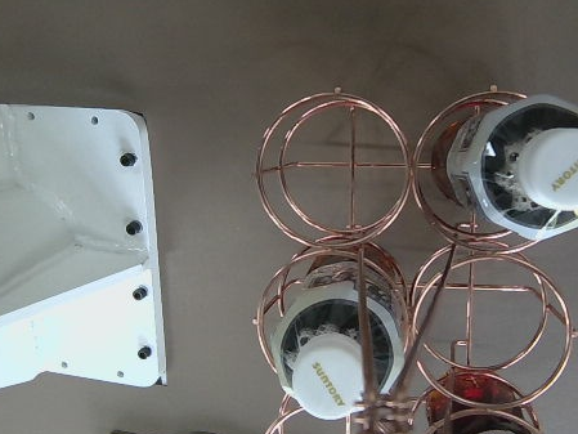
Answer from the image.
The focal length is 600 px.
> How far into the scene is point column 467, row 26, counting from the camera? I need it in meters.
Roughly 0.406 m.
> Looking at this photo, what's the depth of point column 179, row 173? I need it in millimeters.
Roughly 505 mm.
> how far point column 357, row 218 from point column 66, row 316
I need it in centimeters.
Roughly 28.8 cm.
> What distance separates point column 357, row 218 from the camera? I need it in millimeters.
Roughly 474 mm.
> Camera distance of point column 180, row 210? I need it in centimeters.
Roughly 51.6 cm.
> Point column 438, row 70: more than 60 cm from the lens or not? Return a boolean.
False
